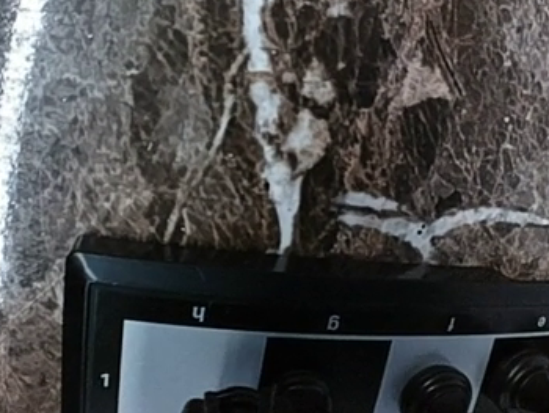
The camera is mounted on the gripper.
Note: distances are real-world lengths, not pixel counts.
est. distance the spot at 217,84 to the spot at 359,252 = 6cm
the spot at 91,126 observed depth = 12cm
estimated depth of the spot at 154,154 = 13cm
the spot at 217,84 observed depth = 12cm
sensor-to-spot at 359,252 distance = 14cm
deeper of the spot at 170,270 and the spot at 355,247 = The spot at 355,247
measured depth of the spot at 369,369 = 13cm
